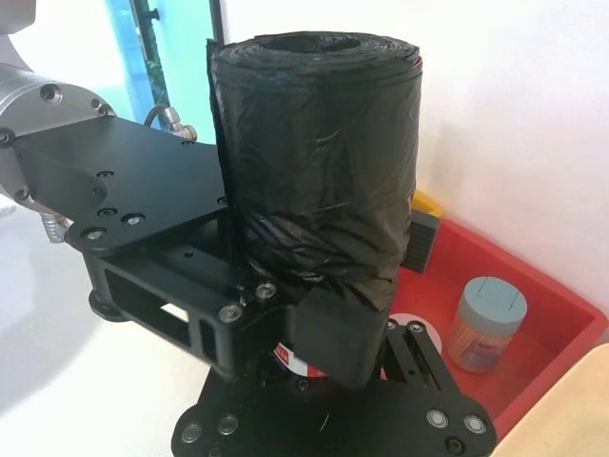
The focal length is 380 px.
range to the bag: 0.08 m
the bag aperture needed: 0.05 m
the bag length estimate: 0.07 m
